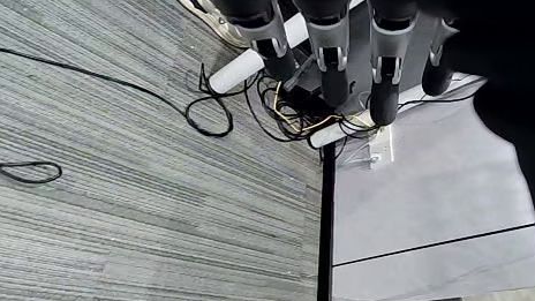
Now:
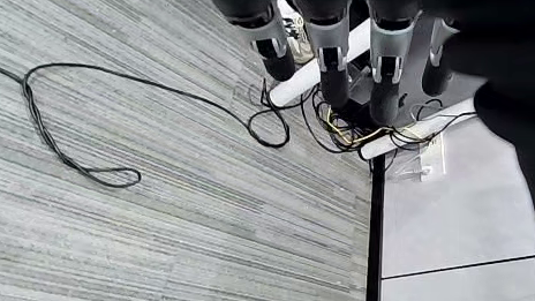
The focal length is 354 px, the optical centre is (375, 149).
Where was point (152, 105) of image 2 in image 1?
[74, 92]
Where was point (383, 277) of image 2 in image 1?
[334, 264]
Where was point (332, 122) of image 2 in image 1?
[279, 110]
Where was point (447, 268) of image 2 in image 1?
[395, 252]
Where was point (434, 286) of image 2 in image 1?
[382, 270]
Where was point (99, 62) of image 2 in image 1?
[9, 45]
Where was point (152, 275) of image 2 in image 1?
[82, 276]
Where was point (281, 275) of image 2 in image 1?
[227, 268]
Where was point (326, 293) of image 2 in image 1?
[276, 283]
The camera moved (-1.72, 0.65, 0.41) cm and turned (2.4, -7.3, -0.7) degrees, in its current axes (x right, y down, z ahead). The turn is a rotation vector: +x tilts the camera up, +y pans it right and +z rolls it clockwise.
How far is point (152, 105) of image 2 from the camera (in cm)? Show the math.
Same point in image 1: (74, 92)
Lens distortion: small
Without the rotation = (74, 92) rotated by (-2.4, 7.3, 0.7) degrees = (146, 109)
Disparity in x = 146 − 152 = -6 px, too small to triangulate
Depth by eye ≈ 71.1 cm
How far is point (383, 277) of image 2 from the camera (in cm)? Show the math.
Same point in image 1: (334, 264)
Lens distortion: small
Without the rotation = (334, 264) rotated by (-2.4, 7.3, 0.7) degrees = (378, 280)
Disparity in x = 378 − 383 = -5 px, too small to triangulate
Depth by eye ≈ 94.0 cm
